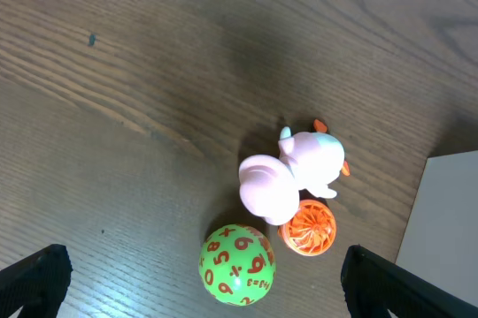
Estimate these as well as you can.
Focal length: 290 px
**Compute the distance along the gripper's forward axis from the finger tips to the pink toy. No need to be exact.**
159 mm

**Say whether the pink toy is left of the gripper.**
no

